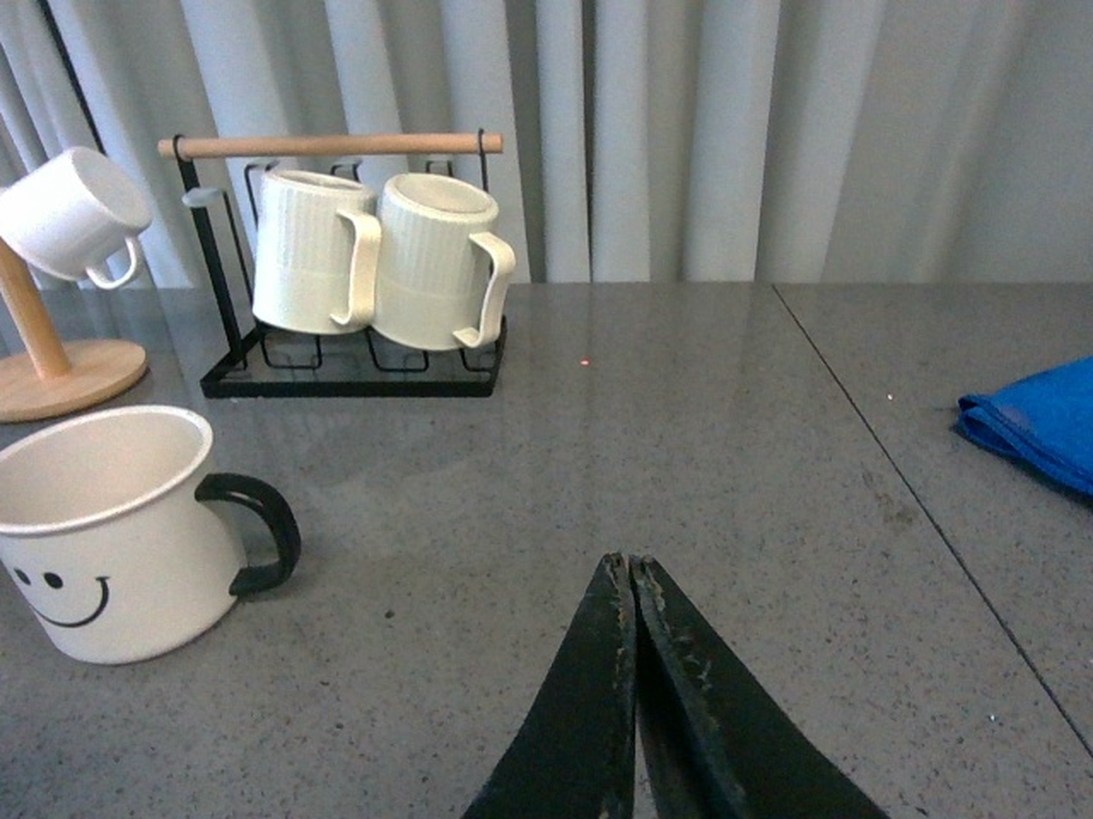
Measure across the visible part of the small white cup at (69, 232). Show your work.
Actual span ≈ 9.1 cm
Edges: (33, 265), (130, 179)
Span in the image = √((130 - 33)² + (265 - 179)²) = 130 px
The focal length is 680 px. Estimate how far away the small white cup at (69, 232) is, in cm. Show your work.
Depth = focal length × actual span / span in the image = 680 × 9.1 / 130 = 47.6 cm
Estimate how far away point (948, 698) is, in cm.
28.6
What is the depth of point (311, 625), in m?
0.327
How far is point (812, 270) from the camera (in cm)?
74.0
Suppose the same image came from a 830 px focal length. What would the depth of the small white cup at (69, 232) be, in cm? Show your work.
Depth = focal length × actual span / span in the image = 830 × 9.1 / 130 = 58.1 cm
